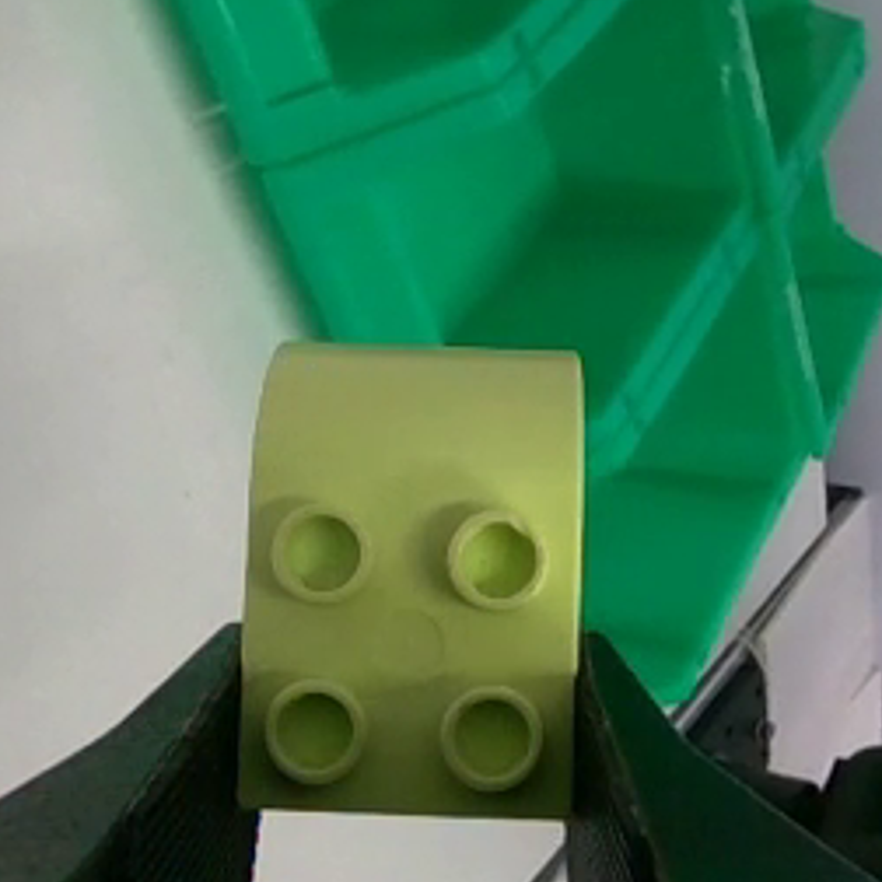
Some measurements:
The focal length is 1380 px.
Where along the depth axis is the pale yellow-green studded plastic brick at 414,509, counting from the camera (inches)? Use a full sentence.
The image puts the pale yellow-green studded plastic brick at 414,509 at a depth of 5 in.
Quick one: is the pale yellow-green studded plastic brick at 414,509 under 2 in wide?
Yes.
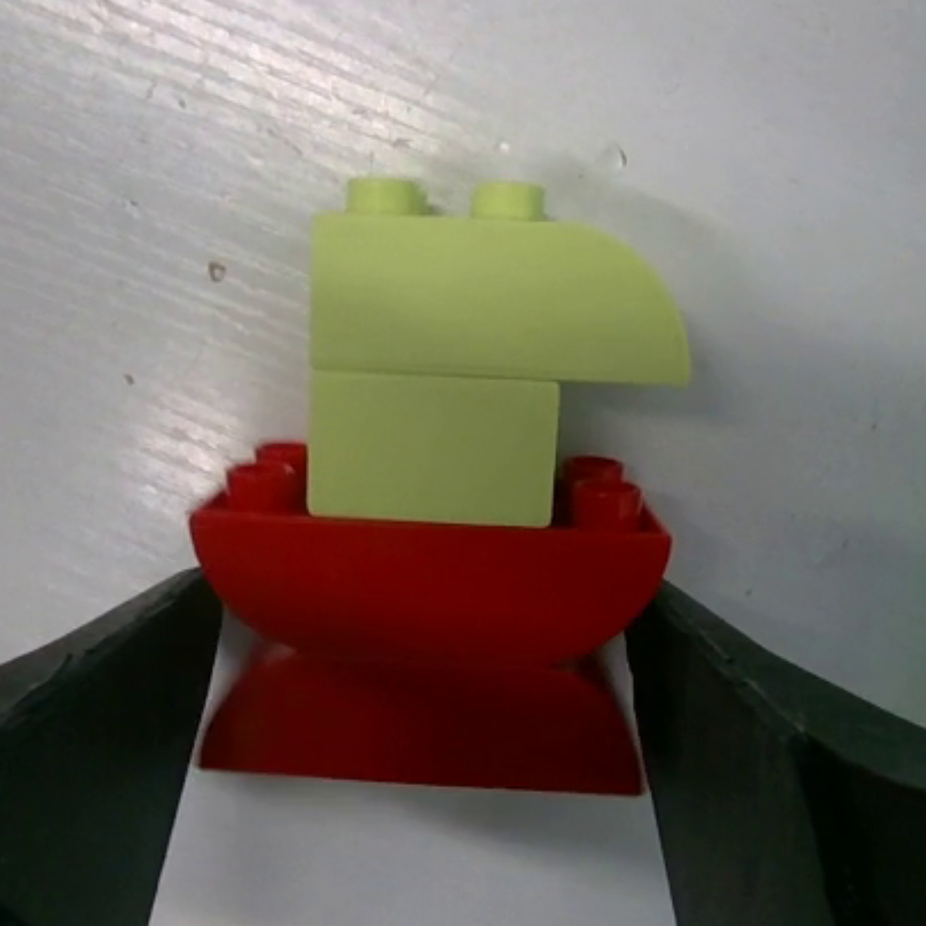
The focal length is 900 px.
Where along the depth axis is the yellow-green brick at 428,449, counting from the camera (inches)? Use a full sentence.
The image puts the yellow-green brick at 428,449 at a depth of 4 in.
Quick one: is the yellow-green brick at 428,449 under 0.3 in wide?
No.
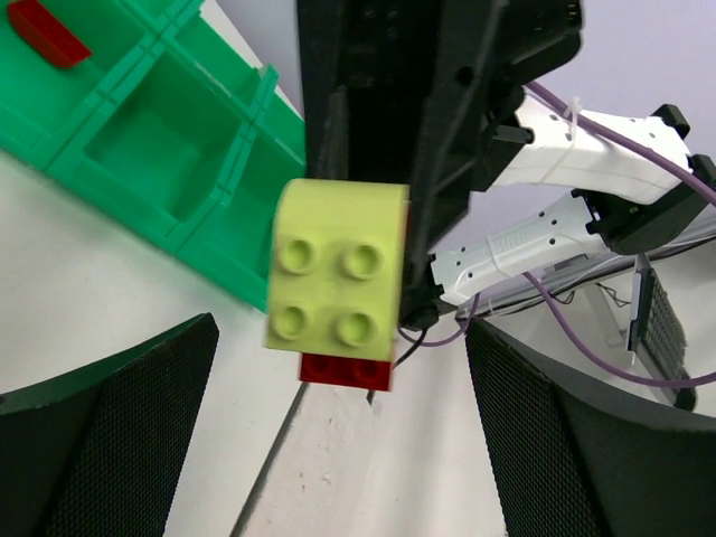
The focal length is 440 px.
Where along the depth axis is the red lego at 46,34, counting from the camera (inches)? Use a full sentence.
The image puts the red lego at 46,34 at a depth of 15 in.
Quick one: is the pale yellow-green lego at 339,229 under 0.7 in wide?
No.
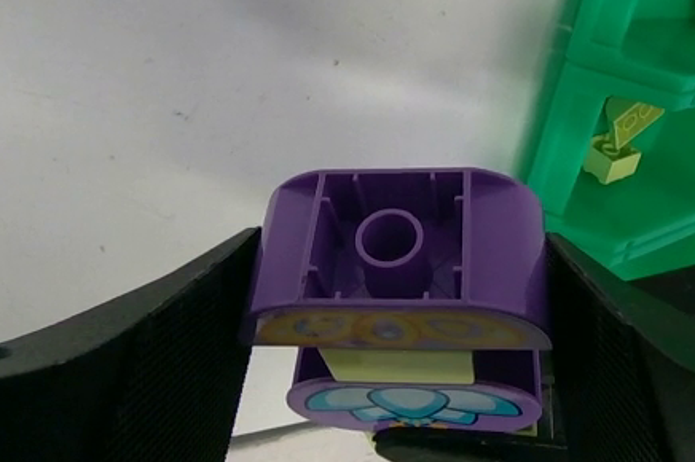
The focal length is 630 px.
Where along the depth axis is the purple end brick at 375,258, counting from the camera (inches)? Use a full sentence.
The image puts the purple end brick at 375,258 at a depth of 5 in.
